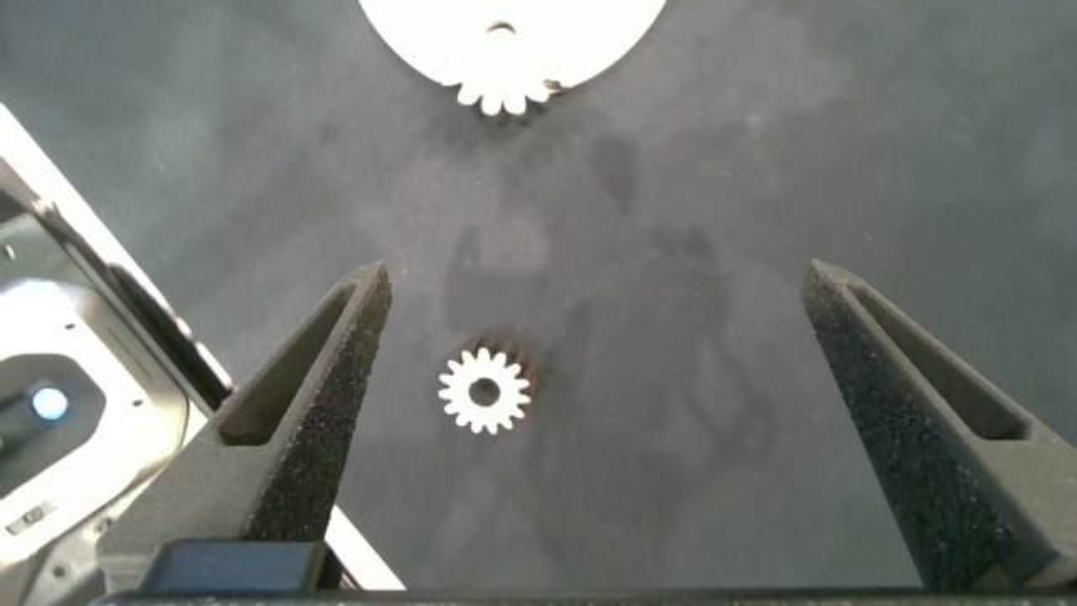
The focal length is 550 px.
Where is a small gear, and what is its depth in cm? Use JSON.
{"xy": [488, 372], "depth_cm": 24.5}
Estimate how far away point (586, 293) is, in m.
0.26
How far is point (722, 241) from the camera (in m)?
0.25
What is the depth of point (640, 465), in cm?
27.7
